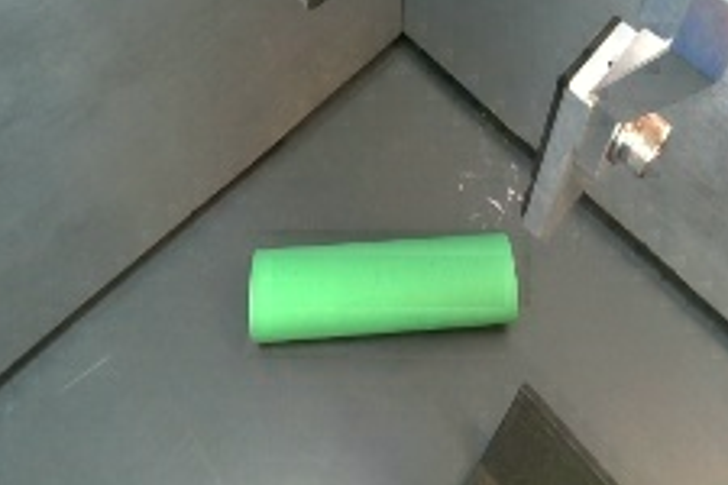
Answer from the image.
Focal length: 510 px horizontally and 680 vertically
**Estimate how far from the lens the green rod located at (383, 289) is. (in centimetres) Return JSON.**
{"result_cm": 28.4}

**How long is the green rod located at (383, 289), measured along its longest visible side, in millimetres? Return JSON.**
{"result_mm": 148}

